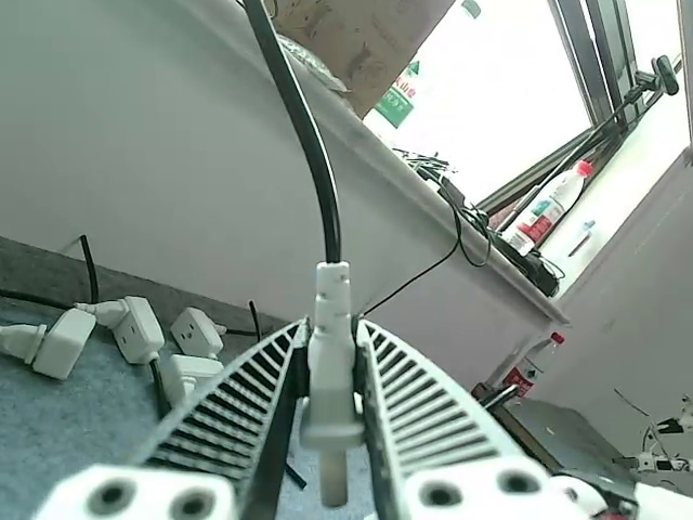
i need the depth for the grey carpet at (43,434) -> 10.5 in.
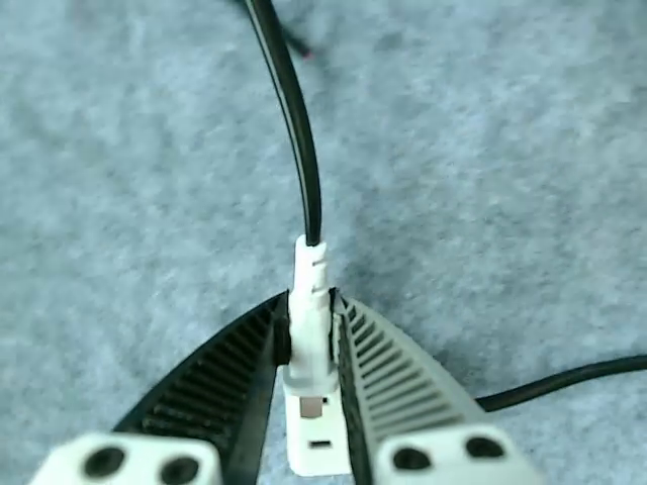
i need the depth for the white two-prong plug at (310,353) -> 5.1 in.
